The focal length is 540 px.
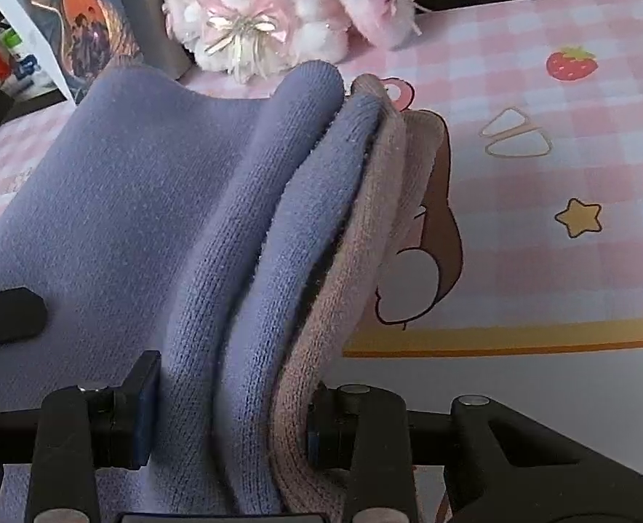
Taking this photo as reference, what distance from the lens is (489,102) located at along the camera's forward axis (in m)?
0.33

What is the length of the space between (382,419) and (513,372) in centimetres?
15.1

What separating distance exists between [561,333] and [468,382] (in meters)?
0.05

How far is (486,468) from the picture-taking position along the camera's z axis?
70mm

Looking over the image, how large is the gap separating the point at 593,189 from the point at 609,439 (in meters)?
0.13

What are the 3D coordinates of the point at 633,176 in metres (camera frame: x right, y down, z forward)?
(0.171, -0.042, 0.256)

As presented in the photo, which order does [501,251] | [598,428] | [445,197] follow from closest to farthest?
[598,428] → [501,251] → [445,197]

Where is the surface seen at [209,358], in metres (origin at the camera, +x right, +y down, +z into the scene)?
(-0.024, 0.022, 0.117)

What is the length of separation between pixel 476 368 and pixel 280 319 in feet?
0.46

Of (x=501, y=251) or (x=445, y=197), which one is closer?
(x=501, y=251)

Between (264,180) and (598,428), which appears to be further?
(598,428)

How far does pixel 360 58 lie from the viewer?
41.9 cm

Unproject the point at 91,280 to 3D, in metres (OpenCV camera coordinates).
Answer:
(-0.073, 0.006, 0.163)

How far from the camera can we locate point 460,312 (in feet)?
0.81

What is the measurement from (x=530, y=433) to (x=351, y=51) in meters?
0.40

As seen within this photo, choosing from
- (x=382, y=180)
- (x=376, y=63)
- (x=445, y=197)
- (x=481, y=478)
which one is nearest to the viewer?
(x=481, y=478)

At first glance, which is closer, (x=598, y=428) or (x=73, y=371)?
(x=73, y=371)

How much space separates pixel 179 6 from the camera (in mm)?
455

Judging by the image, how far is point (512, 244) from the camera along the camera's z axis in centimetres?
26.0

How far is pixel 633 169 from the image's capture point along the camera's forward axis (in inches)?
10.18

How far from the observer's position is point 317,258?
122 millimetres

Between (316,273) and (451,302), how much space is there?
14.6cm

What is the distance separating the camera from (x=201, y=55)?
47.0 cm
